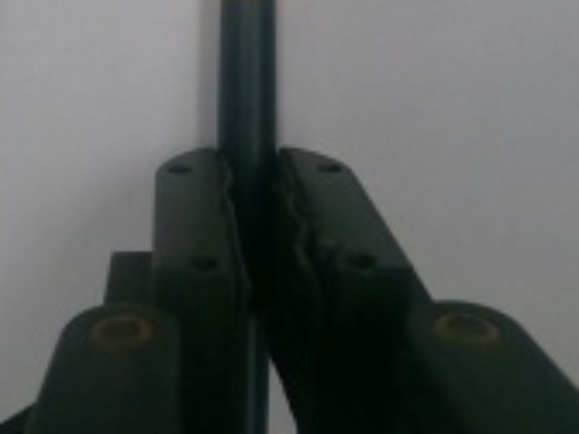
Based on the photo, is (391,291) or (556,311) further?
(556,311)

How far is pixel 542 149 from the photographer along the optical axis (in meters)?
0.115

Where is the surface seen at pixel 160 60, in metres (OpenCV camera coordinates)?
(-0.018, -0.022, 0.103)

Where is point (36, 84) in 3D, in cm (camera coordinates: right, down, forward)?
(-3.6, -1.9, 10.1)

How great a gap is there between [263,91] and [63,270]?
39mm

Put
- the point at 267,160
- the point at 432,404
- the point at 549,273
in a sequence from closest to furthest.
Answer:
the point at 432,404
the point at 267,160
the point at 549,273

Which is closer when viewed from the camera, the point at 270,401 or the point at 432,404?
the point at 432,404

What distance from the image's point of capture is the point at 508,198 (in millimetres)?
116

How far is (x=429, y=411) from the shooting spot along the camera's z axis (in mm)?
63

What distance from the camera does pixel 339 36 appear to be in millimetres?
107

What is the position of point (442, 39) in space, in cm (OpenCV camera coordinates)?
(2.2, -2.6, 11.0)

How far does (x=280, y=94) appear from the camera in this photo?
0.103 m

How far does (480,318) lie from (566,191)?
5.4 centimetres

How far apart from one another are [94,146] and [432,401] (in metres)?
0.062

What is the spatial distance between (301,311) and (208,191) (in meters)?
0.017

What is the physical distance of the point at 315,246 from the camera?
0.251 ft

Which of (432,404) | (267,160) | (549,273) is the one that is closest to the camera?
(432,404)

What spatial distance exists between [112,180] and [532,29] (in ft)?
0.211

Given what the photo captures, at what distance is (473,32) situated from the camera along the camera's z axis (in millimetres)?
110

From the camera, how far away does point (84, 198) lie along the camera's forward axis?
105 mm

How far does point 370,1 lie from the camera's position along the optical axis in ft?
0.351

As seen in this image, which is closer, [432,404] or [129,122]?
[432,404]
